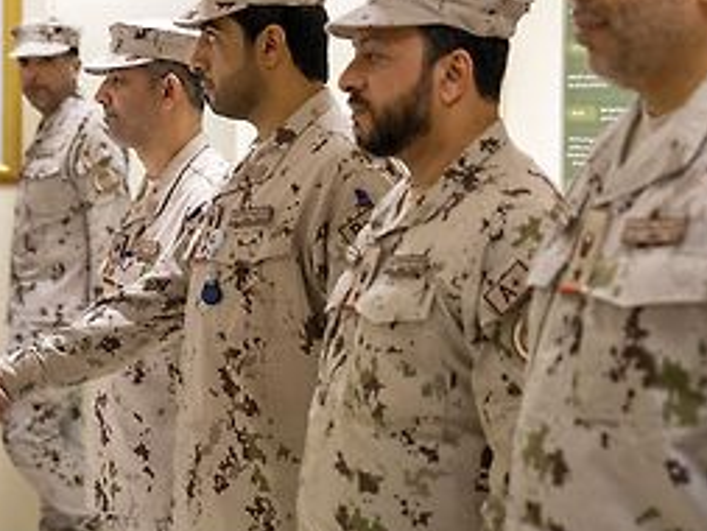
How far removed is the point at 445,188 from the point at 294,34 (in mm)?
702

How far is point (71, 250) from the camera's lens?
238 inches

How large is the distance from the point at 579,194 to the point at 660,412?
33cm

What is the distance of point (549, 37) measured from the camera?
5.18m

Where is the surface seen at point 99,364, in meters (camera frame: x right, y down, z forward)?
(-0.46, 0.18, 3.31)

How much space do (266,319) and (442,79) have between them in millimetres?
570

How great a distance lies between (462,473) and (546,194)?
0.40 meters

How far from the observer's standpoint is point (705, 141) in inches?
74.7

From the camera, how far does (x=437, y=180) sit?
2575 millimetres

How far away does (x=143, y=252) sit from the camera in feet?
11.6

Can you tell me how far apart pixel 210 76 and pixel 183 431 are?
613 millimetres

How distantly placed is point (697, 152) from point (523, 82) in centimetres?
347

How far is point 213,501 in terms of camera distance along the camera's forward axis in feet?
9.83

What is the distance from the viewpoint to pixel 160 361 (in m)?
3.60

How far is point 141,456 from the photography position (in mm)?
3624

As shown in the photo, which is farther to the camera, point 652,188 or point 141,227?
point 141,227

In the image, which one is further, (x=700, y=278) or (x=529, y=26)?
(x=529, y=26)

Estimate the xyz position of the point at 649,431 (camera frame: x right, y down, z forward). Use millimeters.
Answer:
(292, 164, 1817)

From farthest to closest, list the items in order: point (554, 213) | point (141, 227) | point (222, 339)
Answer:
point (141, 227), point (222, 339), point (554, 213)

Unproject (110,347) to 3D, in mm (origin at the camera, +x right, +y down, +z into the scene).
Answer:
(-438, 149, 3305)

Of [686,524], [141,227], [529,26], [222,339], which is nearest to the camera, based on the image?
[686,524]

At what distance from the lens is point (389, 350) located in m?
2.45
